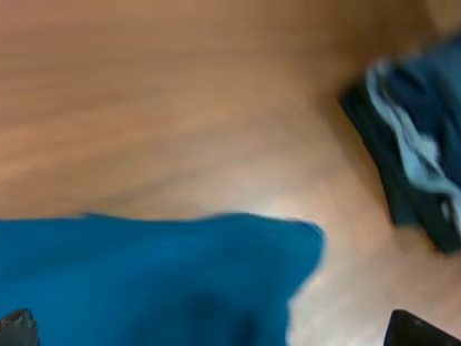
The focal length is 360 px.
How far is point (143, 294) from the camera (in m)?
0.293
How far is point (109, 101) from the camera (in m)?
0.331
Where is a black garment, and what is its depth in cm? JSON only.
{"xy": [415, 204], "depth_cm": 46.3}
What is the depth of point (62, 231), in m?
0.279
